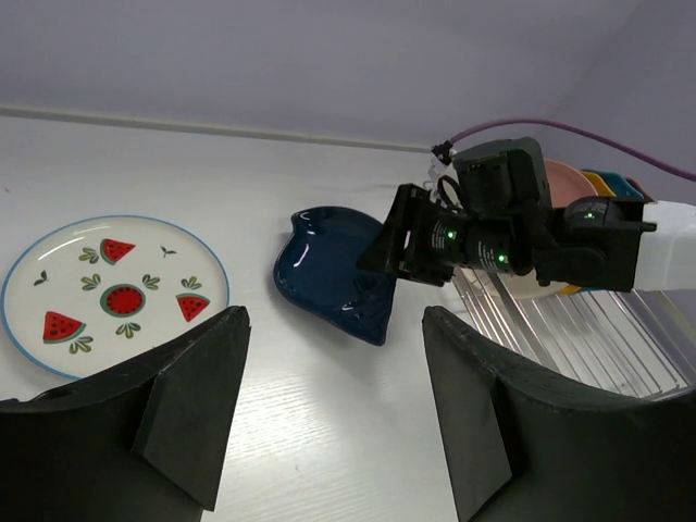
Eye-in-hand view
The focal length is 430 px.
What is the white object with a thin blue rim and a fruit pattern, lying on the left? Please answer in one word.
Plate

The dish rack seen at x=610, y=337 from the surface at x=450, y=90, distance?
about 524 millimeters

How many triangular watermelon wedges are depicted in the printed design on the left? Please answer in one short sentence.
There are three triangular watermelon wedges.

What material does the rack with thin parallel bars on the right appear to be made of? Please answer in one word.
Metal

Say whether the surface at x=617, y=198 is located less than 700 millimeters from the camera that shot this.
yes

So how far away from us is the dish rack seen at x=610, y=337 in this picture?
about 696 millimeters

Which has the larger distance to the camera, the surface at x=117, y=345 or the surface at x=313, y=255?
the surface at x=313, y=255

